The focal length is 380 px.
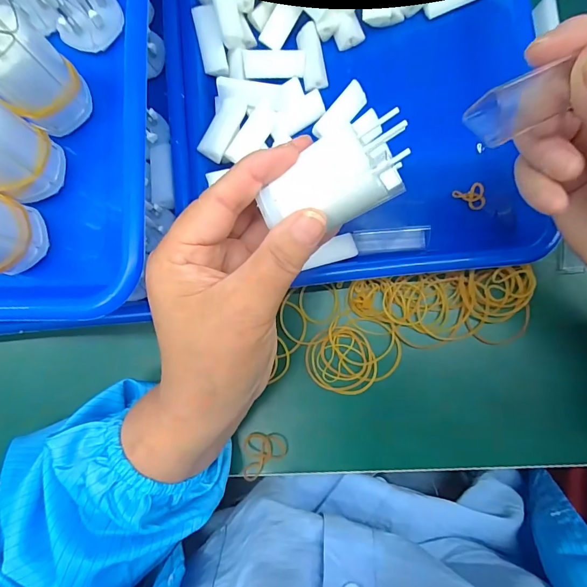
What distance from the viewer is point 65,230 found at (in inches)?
9.33

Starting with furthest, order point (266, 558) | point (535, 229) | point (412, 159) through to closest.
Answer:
point (412, 159)
point (535, 229)
point (266, 558)

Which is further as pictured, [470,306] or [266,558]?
[470,306]

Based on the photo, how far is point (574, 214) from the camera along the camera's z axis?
200 millimetres

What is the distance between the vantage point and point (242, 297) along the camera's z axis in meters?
0.166

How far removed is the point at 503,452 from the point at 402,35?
1.052ft

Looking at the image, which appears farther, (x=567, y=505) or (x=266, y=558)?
(x=567, y=505)

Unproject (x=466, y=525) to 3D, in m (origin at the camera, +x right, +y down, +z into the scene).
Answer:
(0.119, 0.160, 0.264)

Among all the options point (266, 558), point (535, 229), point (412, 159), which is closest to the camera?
point (266, 558)

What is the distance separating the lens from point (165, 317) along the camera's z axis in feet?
0.590

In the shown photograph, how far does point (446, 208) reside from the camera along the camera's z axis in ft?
0.923

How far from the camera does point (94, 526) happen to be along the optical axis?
8.51 inches

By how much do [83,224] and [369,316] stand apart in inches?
7.95

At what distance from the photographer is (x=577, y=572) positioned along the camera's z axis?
0.211 metres

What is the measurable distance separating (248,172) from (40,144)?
0.119 m

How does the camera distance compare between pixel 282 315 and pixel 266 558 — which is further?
pixel 282 315

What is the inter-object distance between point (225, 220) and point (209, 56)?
0.183 metres

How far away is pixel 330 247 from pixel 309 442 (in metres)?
0.147

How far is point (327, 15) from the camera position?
28.7 cm

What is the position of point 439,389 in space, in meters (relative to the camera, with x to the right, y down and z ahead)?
(0.103, 0.068, 0.272)

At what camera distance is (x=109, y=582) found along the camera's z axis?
21.3cm

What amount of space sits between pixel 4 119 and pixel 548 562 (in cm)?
37.9

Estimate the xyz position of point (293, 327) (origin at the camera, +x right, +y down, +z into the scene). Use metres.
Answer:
(0.000, 0.025, 0.284)
